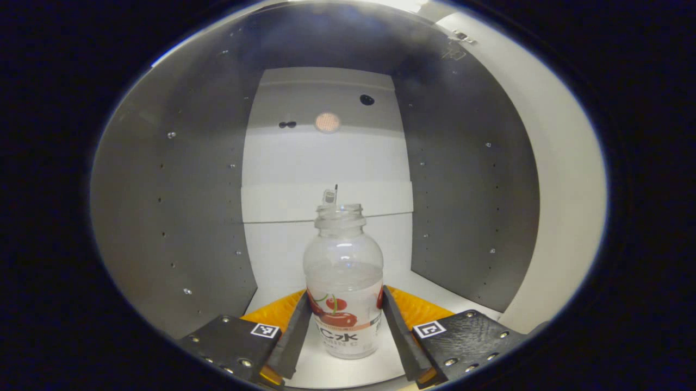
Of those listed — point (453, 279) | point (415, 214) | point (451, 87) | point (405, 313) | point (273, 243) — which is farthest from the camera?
point (415, 214)

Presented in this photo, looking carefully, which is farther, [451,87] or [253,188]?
[253,188]

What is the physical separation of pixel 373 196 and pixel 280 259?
21.3 cm

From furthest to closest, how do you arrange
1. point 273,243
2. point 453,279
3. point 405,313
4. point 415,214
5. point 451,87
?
point 415,214
point 273,243
point 453,279
point 451,87
point 405,313

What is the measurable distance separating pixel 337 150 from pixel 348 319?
0.288m

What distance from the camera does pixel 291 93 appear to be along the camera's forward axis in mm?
284

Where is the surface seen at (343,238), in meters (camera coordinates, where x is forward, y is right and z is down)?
(0.107, -0.002, 0.029)

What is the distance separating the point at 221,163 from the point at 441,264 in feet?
1.258

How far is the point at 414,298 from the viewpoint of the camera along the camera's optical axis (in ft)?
0.329

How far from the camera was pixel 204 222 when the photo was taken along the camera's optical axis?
0.472 feet

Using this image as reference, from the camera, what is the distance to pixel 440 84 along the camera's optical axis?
0.196 meters

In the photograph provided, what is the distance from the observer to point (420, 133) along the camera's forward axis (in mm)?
286

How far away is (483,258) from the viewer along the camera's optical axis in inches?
6.30

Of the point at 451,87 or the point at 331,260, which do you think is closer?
the point at 331,260

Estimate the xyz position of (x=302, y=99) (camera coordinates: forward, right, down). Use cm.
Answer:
(29.1, -8.9, -22.6)

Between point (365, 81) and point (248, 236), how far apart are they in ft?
1.482

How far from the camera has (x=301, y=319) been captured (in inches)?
3.50

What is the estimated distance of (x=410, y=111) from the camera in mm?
300

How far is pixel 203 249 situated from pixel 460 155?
0.348 m

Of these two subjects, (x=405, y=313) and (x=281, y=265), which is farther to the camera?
(x=281, y=265)

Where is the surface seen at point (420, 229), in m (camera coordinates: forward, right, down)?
(0.310, 0.143, 0.070)

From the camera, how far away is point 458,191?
21.3 cm

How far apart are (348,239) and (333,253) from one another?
1.4cm
